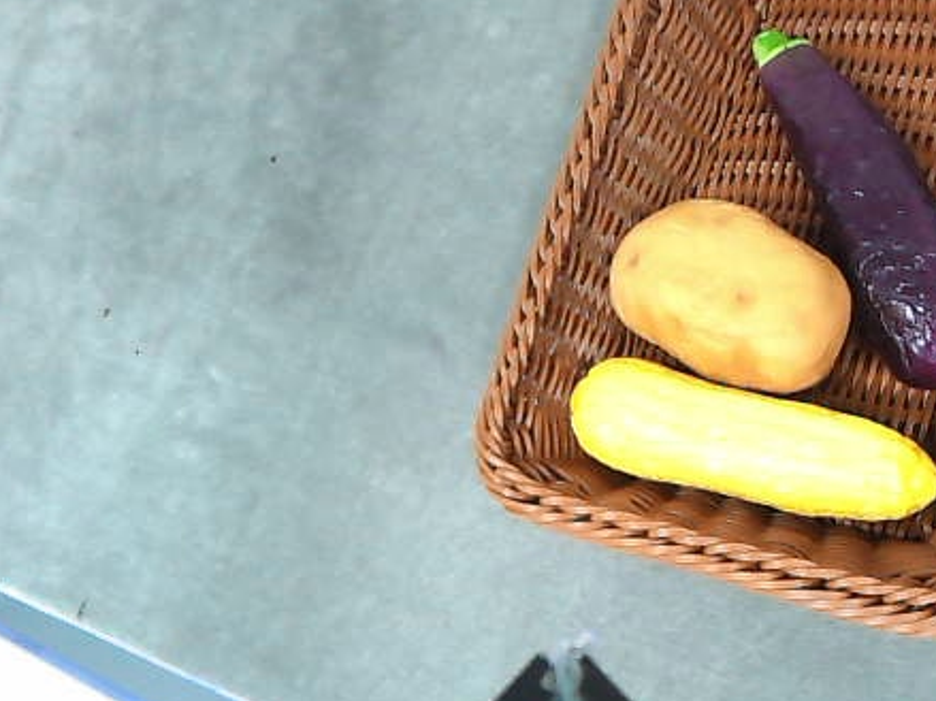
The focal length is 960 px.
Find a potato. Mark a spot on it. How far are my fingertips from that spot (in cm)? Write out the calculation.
Where the fingertips would meet: pixel (572, 674), depth ≈ 13.4 cm
Potato: pixel (711, 280), depth ≈ 32.2 cm
Forward = object depth - fingertip depth = 32.2 - 13.4 = 18.8 cm
Right of the fingertips ≈ 4.6 cm
Down from the fingertips ≈ -9.6 cm
Total distance = √(forward² + right² + down²) = √(18.8² + 4.6² + (-9.6)²) = 21.6 cm
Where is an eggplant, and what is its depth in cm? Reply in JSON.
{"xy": [924, 301], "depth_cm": 31.8}
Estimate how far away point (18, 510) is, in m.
0.494
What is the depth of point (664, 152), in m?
0.386
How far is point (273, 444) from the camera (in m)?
0.452
